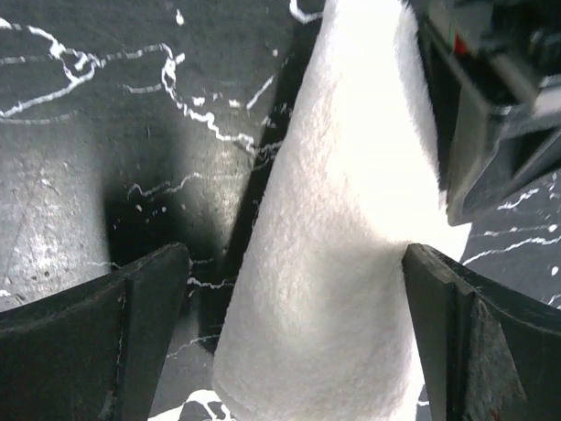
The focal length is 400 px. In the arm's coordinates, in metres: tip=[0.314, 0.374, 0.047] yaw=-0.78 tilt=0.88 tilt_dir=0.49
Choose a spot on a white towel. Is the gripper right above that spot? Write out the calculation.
White towel: at (318, 356)
Going straight down, the gripper lands at: (295, 251)
Error right in the picture ≈ 0.008 m
Error up in the picture ≈ -0.040 m
Picture right, in the arm's axes = (cos(yaw), sin(yaw)) = (cos(-0.78), sin(-0.78)) = (0.711, -0.703)
Picture up, in the arm's axes = (-sin(yaw), cos(yaw)) = (0.703, 0.711)
Move = error right * picture right + error up * picture up = 0.008 * (0.711, -0.703) + (-0.040) * (0.703, 0.711) = (-0.022, -0.034) m
Target = tip + move = (0.314, 0.374) + (-0.022, -0.034) = (0.292, 0.340) m
Length of the move = sqrt((-0.022)^2 + (-0.034)^2) = 0.040 m
Lined up (within 0.02 m)? 0.040 >= 0.02, so no
